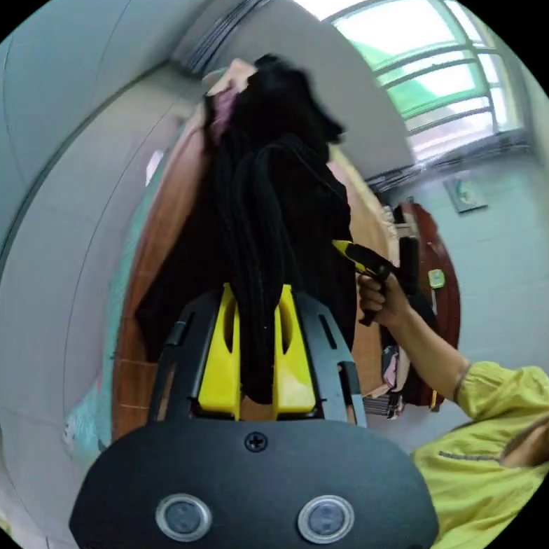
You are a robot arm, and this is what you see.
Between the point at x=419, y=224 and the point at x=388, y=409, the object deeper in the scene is the point at x=419, y=224.
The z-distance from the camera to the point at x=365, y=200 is 1.63 m.
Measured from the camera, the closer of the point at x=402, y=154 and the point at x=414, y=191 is the point at x=402, y=154.
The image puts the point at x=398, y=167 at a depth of 2.40 m.
